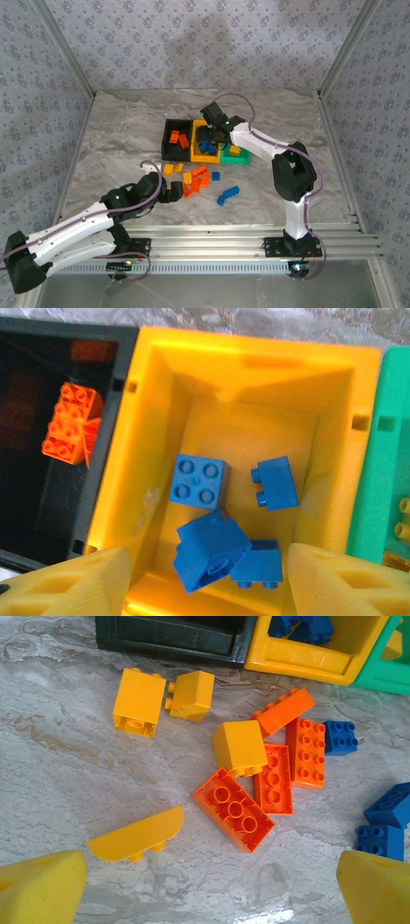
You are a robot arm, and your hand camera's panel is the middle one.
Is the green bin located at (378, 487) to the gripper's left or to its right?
Looks like right.
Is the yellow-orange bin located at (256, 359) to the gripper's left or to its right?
Looks like right.
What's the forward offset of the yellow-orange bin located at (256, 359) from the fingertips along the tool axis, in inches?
Close to 2.6 inches.
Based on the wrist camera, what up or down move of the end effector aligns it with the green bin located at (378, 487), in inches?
Target offset 0.7 inches up.
